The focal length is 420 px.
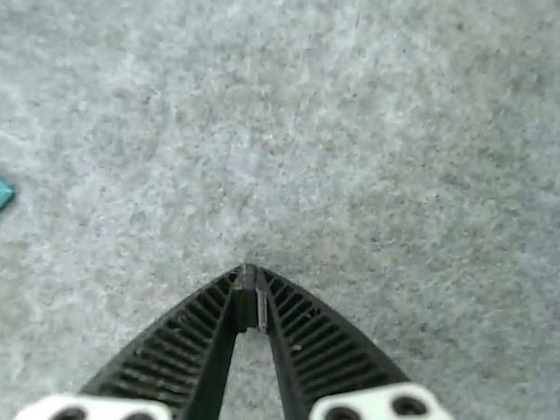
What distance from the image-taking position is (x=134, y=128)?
11.4 cm

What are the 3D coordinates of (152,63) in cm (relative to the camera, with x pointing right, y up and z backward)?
(-3.4, 3.9, -11.2)

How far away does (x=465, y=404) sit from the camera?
124 mm

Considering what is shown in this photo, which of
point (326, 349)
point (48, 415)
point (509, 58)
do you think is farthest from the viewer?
point (509, 58)

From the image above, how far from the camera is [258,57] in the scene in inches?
4.42

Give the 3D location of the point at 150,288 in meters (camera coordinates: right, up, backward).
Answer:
(-0.036, -0.022, -0.119)

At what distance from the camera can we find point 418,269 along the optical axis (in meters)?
0.119

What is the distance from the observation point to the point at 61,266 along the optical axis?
0.118 meters

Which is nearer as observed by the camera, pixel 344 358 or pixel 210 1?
pixel 344 358

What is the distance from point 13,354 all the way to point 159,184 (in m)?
0.066

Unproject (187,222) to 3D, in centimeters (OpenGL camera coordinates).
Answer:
(-2.6, -0.3, -11.7)

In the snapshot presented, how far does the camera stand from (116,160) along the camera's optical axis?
115mm

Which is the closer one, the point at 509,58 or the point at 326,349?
the point at 326,349

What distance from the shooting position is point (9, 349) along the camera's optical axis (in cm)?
12.1

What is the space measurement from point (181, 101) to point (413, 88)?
0.205 ft

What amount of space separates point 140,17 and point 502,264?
0.119 metres

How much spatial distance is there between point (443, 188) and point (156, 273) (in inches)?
3.27

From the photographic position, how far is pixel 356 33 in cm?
11.2

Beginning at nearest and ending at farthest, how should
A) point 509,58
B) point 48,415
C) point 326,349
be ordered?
point 48,415
point 326,349
point 509,58

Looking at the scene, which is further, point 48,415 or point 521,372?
point 521,372

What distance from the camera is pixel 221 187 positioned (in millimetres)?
116

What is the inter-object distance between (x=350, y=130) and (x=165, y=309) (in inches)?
2.83
